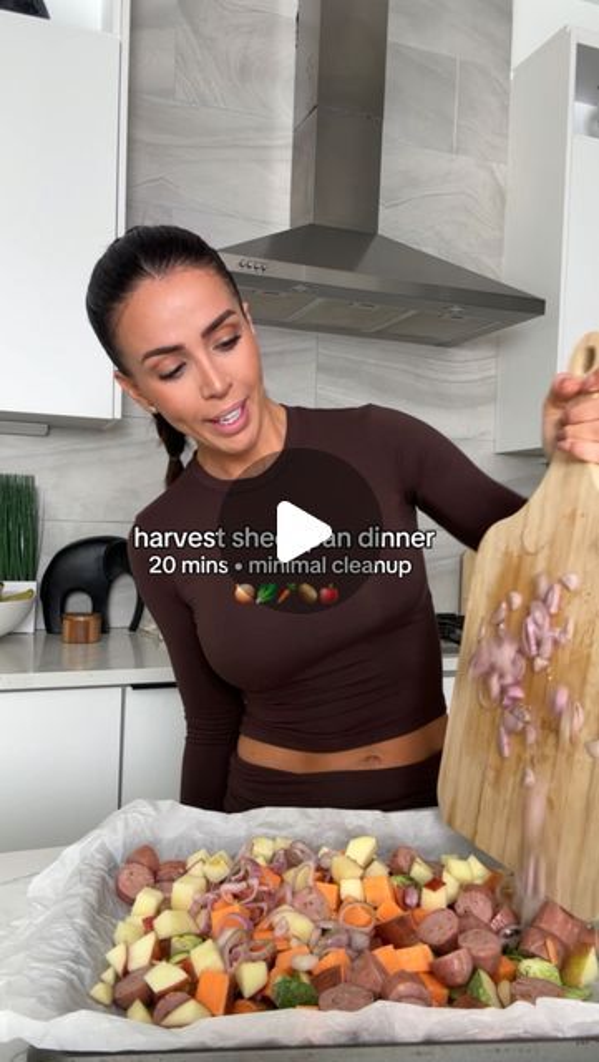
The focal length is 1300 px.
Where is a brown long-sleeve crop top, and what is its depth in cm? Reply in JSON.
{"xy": [322, 647], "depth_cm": 151.7}
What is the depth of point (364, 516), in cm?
156.8
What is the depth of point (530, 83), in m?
2.859
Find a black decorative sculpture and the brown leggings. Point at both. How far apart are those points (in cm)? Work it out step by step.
Black decorative sculpture: pixel (85, 578), depth ≈ 259.6 cm
Brown leggings: pixel (332, 787), depth ≈ 152.8 cm
Offset in the image plane ≈ 51.1 cm
Depth offset = 259.6 - 152.8 = 106.8 cm
Straight-line distance = √(offset in the image plane² + depth offset²) = √(51.1² + 106.8²) = 118.4 cm
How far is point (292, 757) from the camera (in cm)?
156.4
